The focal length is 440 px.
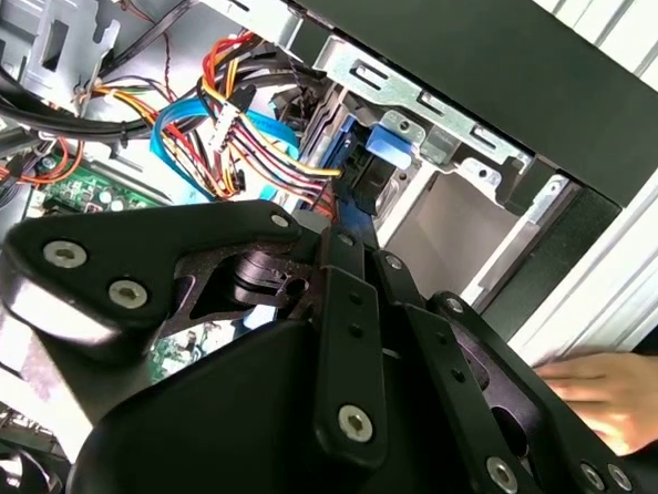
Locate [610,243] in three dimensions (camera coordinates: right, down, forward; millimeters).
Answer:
(236, -3, 368)

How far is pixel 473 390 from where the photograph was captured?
8.3 centimetres

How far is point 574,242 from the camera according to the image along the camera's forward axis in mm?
167

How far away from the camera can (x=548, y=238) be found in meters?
0.167

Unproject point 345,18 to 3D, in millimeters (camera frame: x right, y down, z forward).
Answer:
(5, -70, 132)

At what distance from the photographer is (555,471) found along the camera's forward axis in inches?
3.29

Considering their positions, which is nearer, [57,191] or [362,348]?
[362,348]

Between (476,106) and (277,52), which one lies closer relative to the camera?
(476,106)

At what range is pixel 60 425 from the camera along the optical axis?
0.066 m

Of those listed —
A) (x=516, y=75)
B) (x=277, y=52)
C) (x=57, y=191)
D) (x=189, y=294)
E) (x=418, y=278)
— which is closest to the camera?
(x=189, y=294)

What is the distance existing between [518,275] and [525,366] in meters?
0.071

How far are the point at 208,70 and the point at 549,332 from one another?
37.6 centimetres

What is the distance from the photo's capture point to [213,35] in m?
0.283

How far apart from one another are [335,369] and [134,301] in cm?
3.4

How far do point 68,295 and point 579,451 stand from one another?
0.095 metres

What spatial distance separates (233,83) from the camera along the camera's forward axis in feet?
0.763

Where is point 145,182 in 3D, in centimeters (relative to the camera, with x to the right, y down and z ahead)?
(-13.5, -4.8, 31.9)

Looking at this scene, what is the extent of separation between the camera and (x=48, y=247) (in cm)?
6.8

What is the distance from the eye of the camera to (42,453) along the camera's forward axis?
0.349 metres

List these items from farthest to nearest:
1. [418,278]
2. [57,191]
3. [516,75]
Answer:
[57,191], [418,278], [516,75]

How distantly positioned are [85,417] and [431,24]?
13.5cm

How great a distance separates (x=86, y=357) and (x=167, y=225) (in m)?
0.030

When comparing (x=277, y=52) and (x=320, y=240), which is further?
(x=277, y=52)
